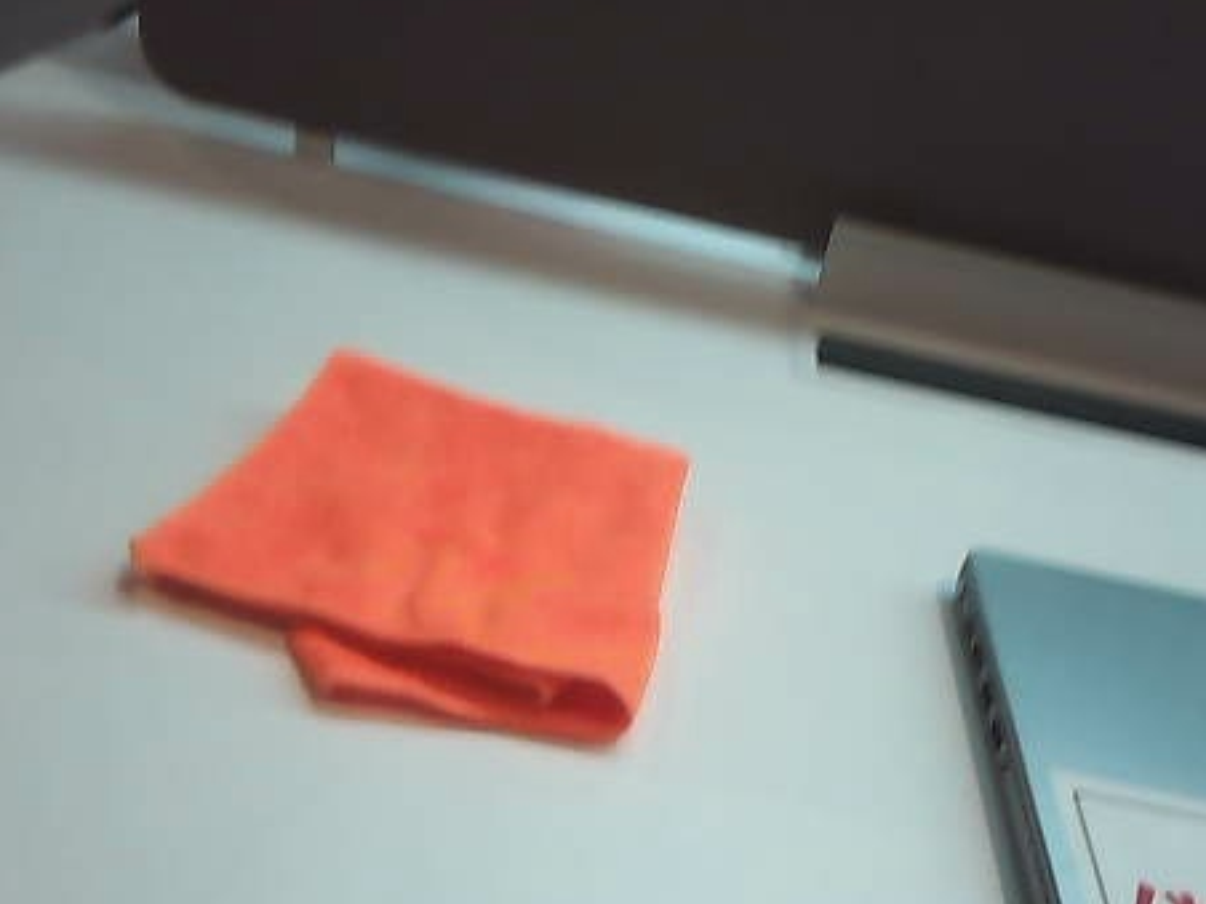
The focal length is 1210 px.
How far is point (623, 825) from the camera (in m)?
0.35
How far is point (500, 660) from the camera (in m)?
0.38
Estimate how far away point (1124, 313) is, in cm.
73.1
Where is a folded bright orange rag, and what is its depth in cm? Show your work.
Pixel: (422, 548)
Edge pixels: (209, 488), (662, 623)
Span in the image = √((662 - 209)² + (623 - 488)²) = 473 px
Physical span ≈ 16.3 cm
Distance from the camera = focal length · physical span / span in the image = 1210 · 16.3 / 473 = 41.7 cm
